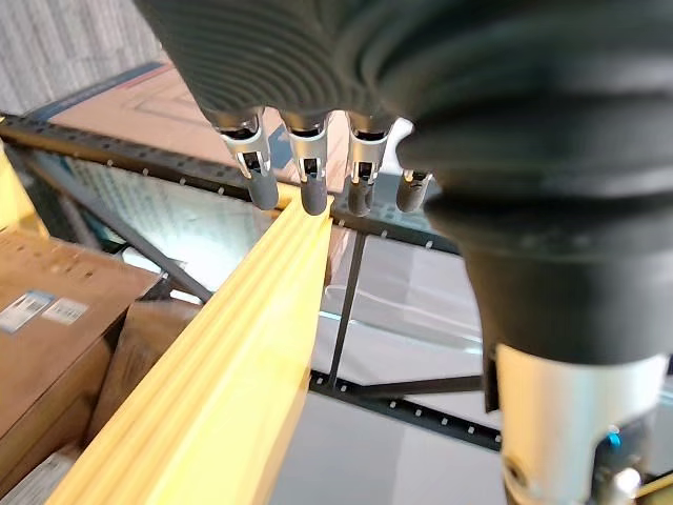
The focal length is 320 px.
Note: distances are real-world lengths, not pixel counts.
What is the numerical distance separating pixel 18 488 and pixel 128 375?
155 mm

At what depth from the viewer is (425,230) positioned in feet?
1.25

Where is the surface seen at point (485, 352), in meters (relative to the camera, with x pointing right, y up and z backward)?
(0.027, -0.017, -0.062)

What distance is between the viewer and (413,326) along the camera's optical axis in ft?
3.60

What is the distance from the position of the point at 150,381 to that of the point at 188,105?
62.9 cm

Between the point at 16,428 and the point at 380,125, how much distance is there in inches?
18.61

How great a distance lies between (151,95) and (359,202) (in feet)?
2.35

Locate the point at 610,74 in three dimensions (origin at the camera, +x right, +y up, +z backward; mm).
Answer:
(33, 23, -39)

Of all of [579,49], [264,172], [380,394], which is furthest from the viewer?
[380,394]

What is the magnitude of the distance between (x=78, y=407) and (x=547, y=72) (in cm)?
54.7

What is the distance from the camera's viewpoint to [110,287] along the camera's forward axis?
1.465 feet

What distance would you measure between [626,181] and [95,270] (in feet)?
1.92

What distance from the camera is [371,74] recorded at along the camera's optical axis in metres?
0.06

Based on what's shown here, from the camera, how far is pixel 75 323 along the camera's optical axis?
1.335ft

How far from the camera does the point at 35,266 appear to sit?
0.46 m

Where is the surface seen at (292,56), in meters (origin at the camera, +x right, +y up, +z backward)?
(-0.011, 0.043, -0.065)

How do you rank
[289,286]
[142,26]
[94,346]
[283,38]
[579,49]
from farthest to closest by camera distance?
[142,26] > [94,346] > [289,286] > [283,38] > [579,49]

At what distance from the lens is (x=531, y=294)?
4.8cm

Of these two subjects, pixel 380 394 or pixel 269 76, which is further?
pixel 380 394

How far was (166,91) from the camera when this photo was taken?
2.250 ft

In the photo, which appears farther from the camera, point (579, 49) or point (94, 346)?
point (94, 346)

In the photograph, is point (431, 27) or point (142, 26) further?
point (142, 26)

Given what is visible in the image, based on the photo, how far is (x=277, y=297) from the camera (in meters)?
0.26
